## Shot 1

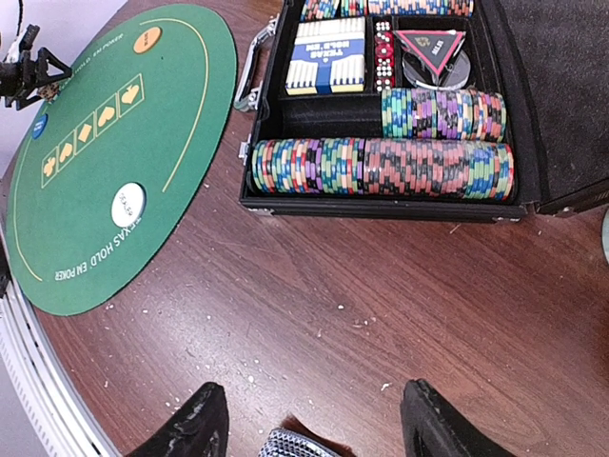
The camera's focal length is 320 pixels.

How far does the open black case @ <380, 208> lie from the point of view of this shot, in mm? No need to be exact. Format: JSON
{"value_mm": 206}
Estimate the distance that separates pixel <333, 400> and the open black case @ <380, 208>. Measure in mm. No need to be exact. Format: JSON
{"value_mm": 141}
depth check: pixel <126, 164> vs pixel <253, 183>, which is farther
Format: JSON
{"value": "pixel <126, 164>"}
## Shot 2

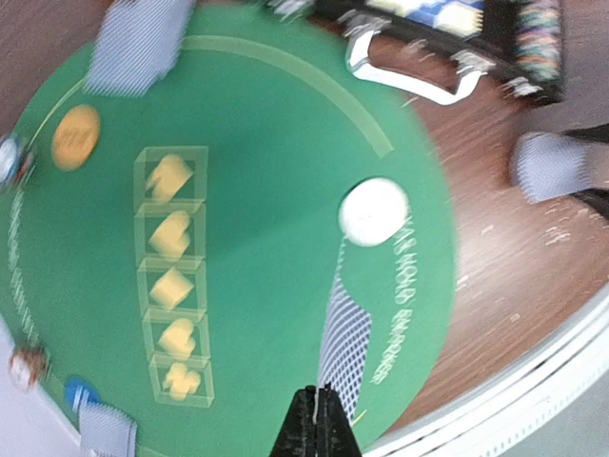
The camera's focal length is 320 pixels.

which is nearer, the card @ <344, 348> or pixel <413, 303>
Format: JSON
{"value": "card @ <344, 348>"}
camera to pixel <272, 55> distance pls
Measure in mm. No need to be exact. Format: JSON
{"value_mm": 224}
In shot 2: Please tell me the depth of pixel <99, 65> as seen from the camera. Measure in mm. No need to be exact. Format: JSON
{"value_mm": 203}
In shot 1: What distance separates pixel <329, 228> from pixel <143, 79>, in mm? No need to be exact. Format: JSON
{"value_mm": 320}
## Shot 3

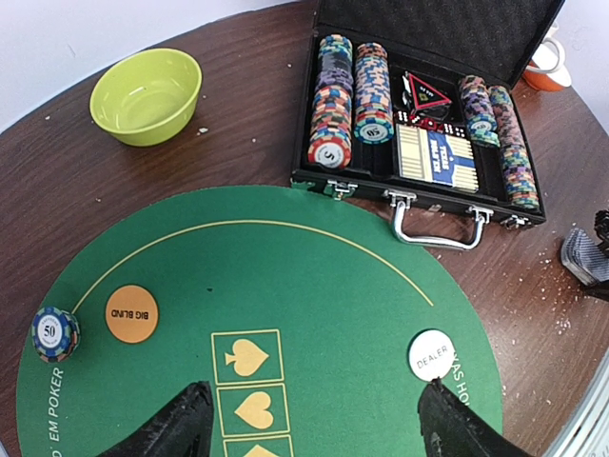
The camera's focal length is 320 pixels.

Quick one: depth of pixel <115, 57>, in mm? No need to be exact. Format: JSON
{"value_mm": 322}
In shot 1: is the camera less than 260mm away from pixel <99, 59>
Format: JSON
{"value": false}
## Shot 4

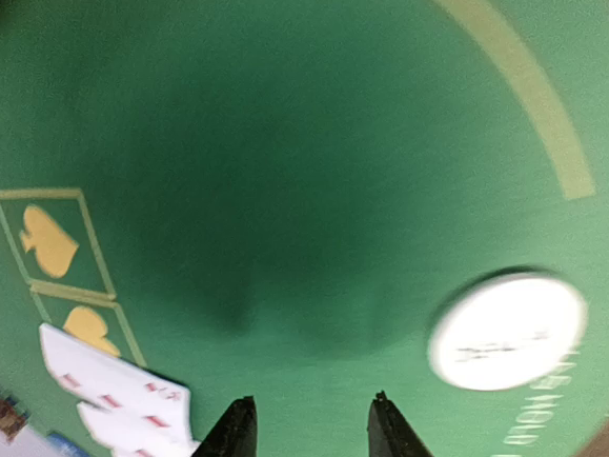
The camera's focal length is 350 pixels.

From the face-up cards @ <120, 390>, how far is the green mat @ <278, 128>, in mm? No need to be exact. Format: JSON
{"value_mm": 145}
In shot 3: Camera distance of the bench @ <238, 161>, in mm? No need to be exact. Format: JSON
{"value_mm": 299}
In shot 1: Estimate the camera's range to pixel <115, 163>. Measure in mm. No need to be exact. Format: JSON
{"value_mm": 325}
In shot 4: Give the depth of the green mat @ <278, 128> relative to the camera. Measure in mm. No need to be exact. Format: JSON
{"value_mm": 80}
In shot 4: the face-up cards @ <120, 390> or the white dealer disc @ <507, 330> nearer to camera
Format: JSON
{"value": "white dealer disc"}
